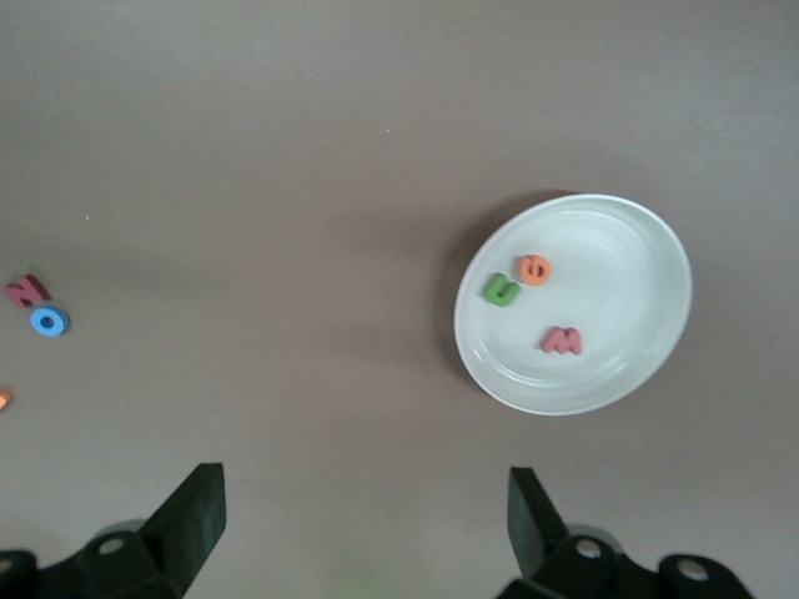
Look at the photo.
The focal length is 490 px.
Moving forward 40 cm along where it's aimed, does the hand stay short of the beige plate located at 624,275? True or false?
False.

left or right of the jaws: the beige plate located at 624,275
Right.

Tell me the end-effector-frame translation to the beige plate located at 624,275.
20.2 cm right, 5.3 cm up and 25.0 cm forward.

